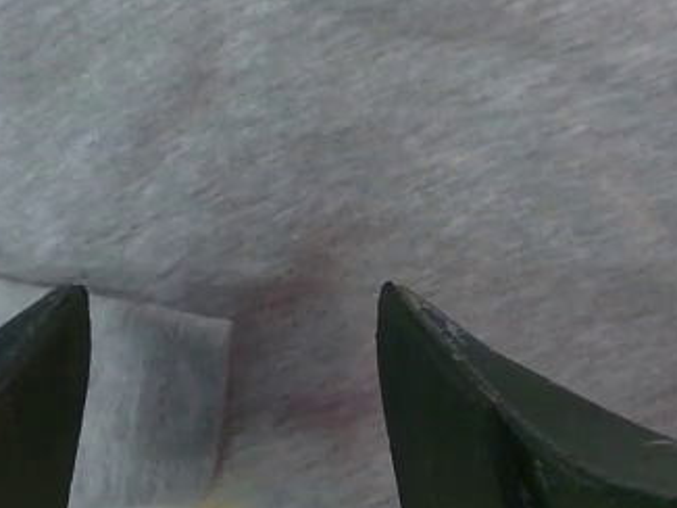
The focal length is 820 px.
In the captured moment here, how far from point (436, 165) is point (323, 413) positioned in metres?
0.063

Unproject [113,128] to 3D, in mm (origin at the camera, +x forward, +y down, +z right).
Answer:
(172, -27, -49)

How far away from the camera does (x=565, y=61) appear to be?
6.84 inches

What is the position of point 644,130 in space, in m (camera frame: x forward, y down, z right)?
(0.179, -0.026, 0.064)

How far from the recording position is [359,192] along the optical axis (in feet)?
0.588

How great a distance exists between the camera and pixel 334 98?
6.81 inches

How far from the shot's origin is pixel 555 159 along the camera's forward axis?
0.180m

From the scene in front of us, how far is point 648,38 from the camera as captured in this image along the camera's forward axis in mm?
173

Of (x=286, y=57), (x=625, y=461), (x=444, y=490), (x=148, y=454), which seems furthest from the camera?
(x=148, y=454)

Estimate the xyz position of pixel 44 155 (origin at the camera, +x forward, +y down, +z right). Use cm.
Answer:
(17.3, -2.2, -6.5)

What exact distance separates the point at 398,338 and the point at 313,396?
69 millimetres

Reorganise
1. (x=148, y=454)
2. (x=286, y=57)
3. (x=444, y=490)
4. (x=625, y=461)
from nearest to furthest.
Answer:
(x=625, y=461) → (x=444, y=490) → (x=286, y=57) → (x=148, y=454)

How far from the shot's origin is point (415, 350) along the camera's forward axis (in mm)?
117

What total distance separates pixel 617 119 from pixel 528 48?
24mm

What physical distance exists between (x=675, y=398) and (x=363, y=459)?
72 mm

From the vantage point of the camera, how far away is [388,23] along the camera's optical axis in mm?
170

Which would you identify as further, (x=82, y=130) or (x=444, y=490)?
(x=82, y=130)

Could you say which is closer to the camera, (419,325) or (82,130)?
(419,325)

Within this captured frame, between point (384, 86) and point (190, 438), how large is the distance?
0.093m

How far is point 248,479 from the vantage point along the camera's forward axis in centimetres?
19.9

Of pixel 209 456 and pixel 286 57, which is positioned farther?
pixel 209 456

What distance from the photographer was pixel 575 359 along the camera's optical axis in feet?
0.634

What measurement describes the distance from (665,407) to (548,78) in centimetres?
8.0
